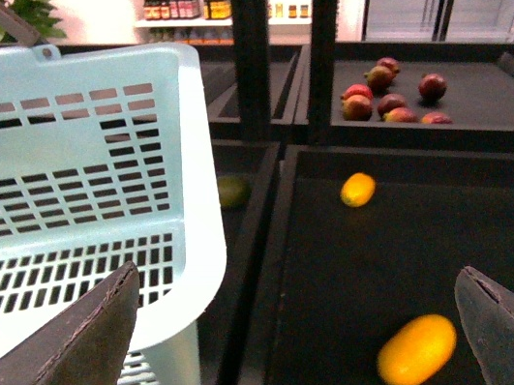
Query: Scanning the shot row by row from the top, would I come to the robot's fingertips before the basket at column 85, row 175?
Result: No.
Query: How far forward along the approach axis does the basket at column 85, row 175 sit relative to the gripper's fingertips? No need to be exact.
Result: Looks like 0.27m.
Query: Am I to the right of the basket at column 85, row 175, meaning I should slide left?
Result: yes
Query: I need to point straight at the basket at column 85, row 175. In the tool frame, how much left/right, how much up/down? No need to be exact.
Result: The gripper should go 0.19m left and 0.11m down.
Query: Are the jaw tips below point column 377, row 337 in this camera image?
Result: No.
